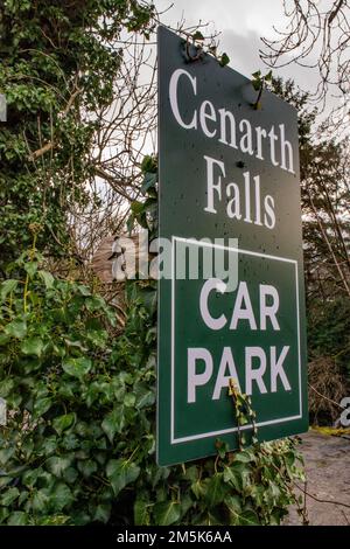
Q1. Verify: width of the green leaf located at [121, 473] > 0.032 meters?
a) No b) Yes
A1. b) Yes

